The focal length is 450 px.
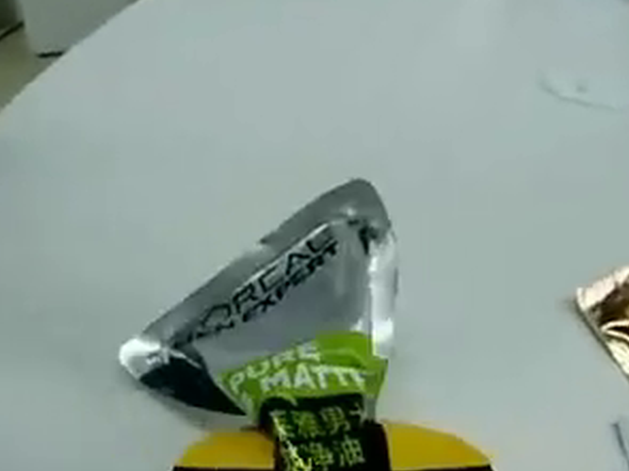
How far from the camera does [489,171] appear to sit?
0.792 feet

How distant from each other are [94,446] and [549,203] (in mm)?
240

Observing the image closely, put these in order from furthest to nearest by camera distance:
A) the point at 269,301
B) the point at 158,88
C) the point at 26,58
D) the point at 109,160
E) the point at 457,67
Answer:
the point at 26,58
the point at 457,67
the point at 158,88
the point at 109,160
the point at 269,301

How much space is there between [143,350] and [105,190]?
12.1 centimetres

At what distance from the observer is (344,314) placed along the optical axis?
0.384ft

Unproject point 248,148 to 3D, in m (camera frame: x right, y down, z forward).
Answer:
(-0.038, -0.050, 0.253)

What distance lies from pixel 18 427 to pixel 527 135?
1.049ft

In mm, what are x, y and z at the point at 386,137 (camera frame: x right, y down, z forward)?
(43, -58, 263)

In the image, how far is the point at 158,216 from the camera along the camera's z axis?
21.1cm

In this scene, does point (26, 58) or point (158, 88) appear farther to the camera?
point (26, 58)

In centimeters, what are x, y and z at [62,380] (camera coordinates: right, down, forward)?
(-9.4, 5.5, 14.4)

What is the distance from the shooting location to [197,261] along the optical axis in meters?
0.190

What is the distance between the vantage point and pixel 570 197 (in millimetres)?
227

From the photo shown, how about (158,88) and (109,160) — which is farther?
(158,88)

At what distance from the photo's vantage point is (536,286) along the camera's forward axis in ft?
0.595

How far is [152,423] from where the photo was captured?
13.5 cm

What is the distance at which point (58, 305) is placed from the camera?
16.9 cm

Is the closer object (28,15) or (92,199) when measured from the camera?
(92,199)

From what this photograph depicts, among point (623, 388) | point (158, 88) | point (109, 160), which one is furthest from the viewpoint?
point (158, 88)

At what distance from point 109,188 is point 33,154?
0.271ft

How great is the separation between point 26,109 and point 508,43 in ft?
1.495

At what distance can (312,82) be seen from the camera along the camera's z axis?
315mm

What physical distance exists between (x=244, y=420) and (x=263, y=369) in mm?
38
